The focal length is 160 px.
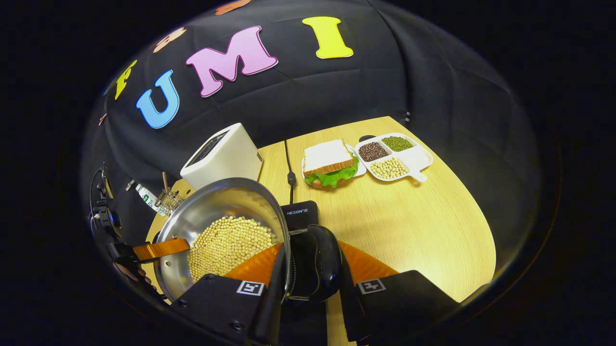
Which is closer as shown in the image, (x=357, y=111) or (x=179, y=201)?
(x=179, y=201)

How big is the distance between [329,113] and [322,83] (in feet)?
0.540

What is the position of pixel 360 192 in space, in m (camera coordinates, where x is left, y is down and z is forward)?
(-0.100, 0.035, 0.287)

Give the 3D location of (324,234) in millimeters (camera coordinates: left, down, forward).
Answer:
(-15, 63, 140)

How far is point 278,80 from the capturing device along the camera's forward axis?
50.8cm

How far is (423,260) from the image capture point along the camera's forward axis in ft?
0.485

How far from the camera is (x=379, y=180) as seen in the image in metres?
0.294

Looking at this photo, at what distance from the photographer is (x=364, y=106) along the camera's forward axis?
0.631 metres

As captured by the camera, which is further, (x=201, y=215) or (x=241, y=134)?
(x=241, y=134)

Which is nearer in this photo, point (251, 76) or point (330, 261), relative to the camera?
point (330, 261)

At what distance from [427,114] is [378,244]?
77.8cm

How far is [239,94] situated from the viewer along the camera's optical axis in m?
0.526

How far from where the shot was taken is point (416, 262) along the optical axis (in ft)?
0.499

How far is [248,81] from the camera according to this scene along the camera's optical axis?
0.490 m

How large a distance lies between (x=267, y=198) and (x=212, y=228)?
0.182 metres

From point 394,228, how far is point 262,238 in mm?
217

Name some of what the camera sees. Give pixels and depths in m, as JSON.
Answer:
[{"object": "cooktop", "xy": [301, 214], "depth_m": 0.236}, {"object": "sandwich", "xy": [329, 163], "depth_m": 0.300}]

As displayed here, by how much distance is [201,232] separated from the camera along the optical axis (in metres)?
0.246
